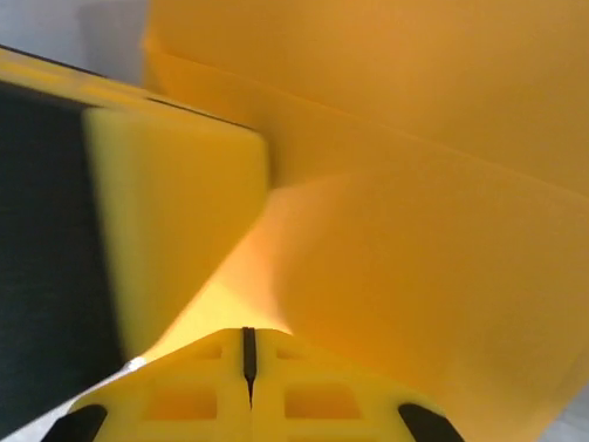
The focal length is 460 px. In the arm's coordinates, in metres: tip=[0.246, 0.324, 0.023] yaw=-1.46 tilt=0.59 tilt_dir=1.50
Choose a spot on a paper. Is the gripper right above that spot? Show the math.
Paper: at (403, 49)
Going straight down, the gripper lands at: (279, 323)
Offset right in the image ≈ 0.021 m
Offset up in the image ≈ 0.060 m
Image right, in the arm's axes = (cos(yaw), sin(yaw)) = (cos(-1.46), sin(-1.46)) = (0.111, -0.994)
Image up, in the arm's axes = (-sin(yaw), cos(yaw)) = (0.994, 0.111)
Move = offset right * image right + offset up * image up = 0.021 * (0.111, -0.994) + 0.060 * (0.994, 0.111) = (0.062, -0.014) m
Target = tip + move = (0.246, 0.324) + (0.062, -0.014) = (0.308, 0.310) m
Length of the move = sqrt(0.062^2 + (-0.014)^2) = 0.064 m
Lined up (within 0.02 m)? 0.064 >= 0.02, so no
